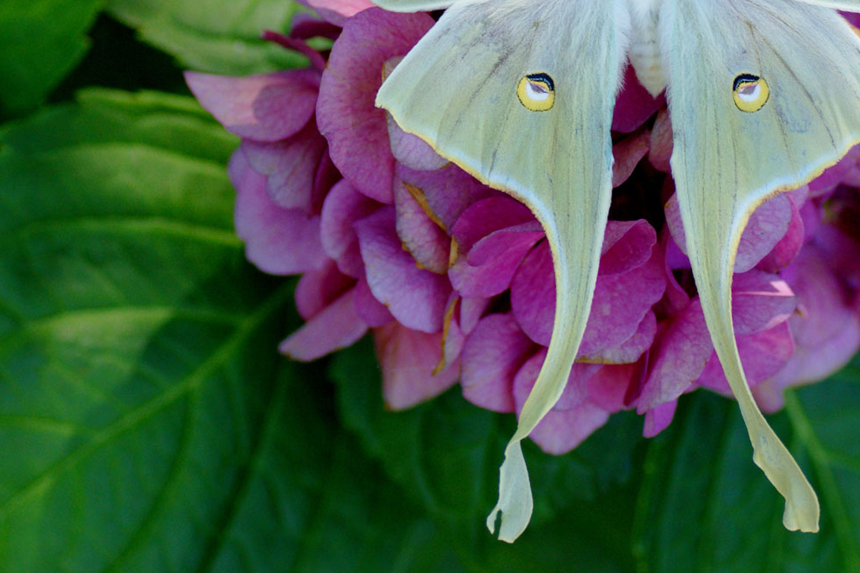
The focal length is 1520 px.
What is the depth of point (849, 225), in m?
0.239
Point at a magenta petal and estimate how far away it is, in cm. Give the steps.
Pixel: (360, 92)
Opposite edges: (352, 183), (376, 9)
Span in the image = sqrt((376 - 352)^2 + (183 - 9)^2) = 176 px
Physical span: about 2.4 cm
Depth = focal length * physical span / span in the image = 1520 * 2.4 / 176 = 20.7 cm
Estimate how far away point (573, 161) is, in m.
0.193
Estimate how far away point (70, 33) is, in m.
0.258
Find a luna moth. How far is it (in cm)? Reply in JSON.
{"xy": [640, 3], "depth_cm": 20.2}
